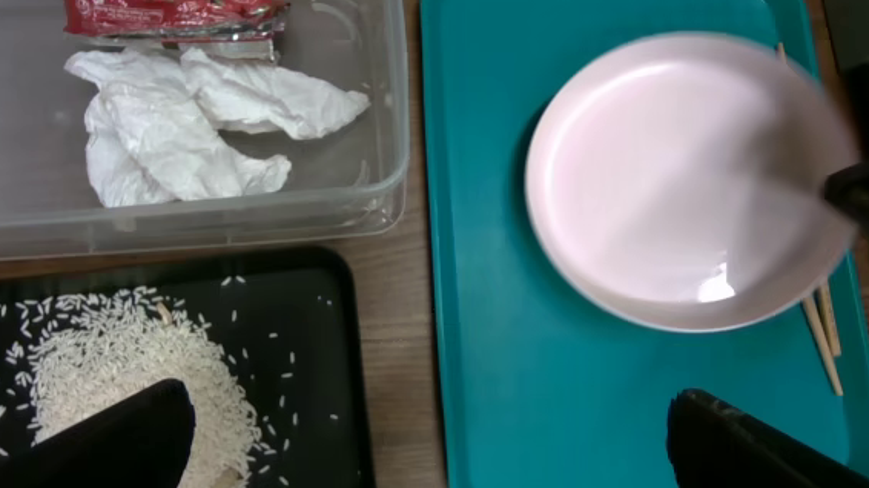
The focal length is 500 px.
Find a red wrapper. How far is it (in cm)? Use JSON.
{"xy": [214, 16], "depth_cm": 30.4}
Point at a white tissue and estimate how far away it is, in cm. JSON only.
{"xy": [255, 97], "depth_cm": 29.8}
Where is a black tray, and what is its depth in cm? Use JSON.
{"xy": [294, 301], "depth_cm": 32.3}
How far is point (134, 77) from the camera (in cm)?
29.4
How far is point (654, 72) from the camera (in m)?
0.351
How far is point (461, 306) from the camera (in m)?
0.335
